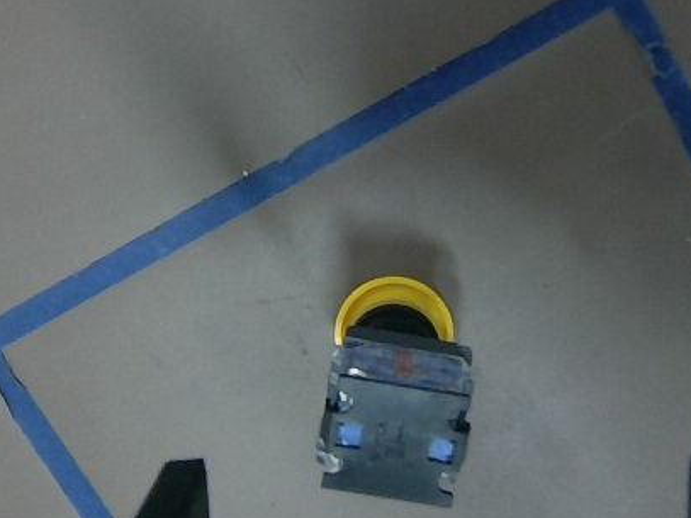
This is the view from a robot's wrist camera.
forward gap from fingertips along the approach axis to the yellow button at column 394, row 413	3.7 centimeters.
